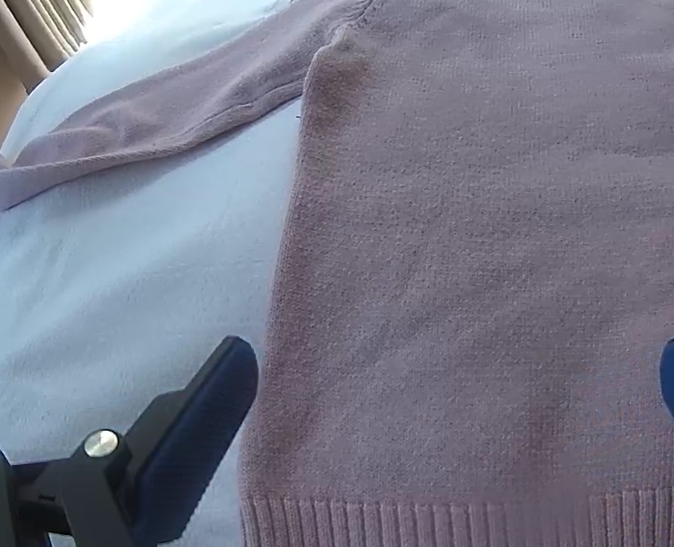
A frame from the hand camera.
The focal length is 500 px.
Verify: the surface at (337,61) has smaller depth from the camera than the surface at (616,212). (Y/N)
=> N.
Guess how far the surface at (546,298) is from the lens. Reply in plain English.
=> Around 24.7 centimeters.
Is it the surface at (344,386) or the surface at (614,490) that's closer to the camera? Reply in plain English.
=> It's the surface at (614,490).
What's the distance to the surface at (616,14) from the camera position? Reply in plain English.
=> The camera is 30.4 centimeters from the surface at (616,14).
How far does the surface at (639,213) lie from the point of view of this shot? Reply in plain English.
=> 24.3 centimeters from the camera.
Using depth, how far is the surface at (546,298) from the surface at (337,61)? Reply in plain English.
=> ~21.8 centimeters
